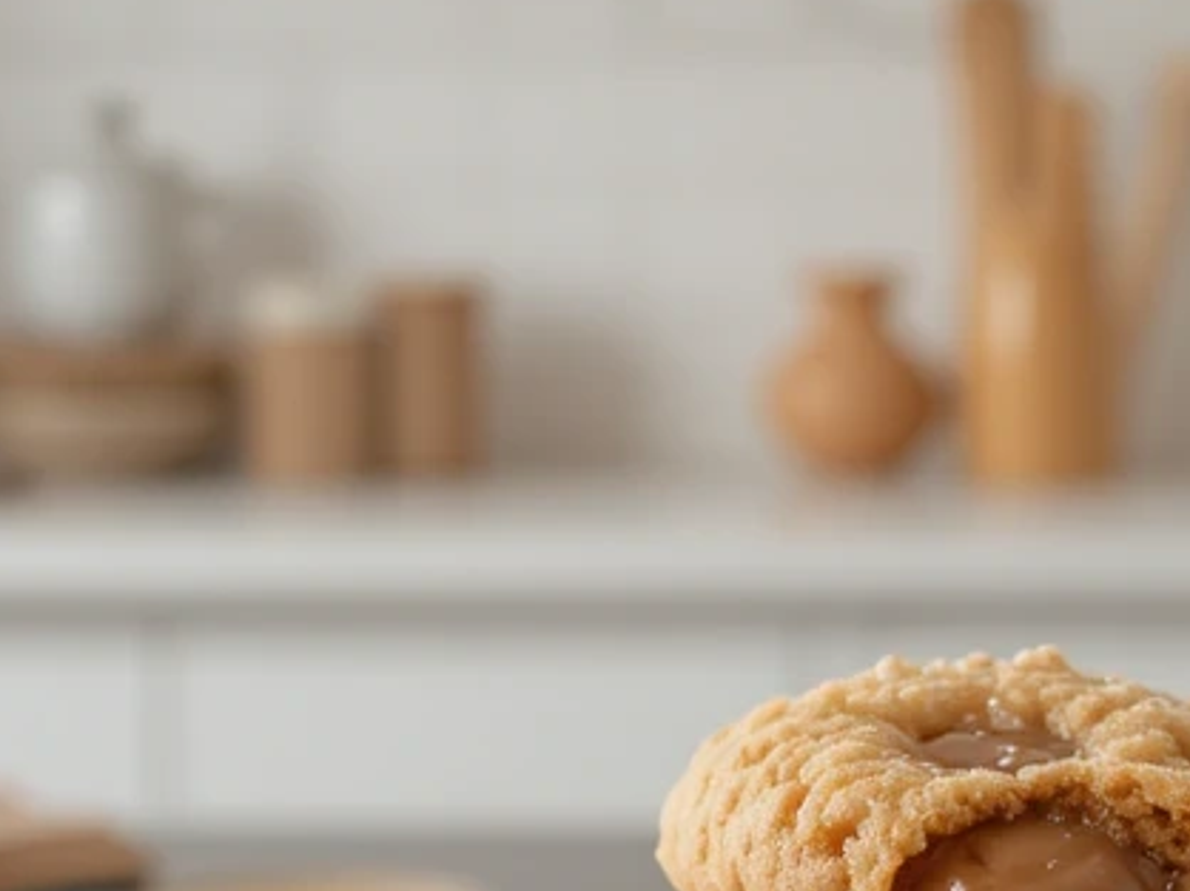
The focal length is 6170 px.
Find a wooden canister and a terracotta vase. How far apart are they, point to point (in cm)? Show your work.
Wooden canister: pixel (431, 380), depth ≈ 424.4 cm
Terracotta vase: pixel (846, 382), depth ≈ 421.9 cm
Offset across the image ≈ 28.6 cm
Depth offset = 424.4 − 421.9 = 2.5 cm
Straight-line distance = √(offset across the image² + depth offset²) = √(28.6² + 2.5²) = 28.7 cm
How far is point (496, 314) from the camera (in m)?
4.399
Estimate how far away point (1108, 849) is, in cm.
215.9
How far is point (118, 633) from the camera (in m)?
3.917
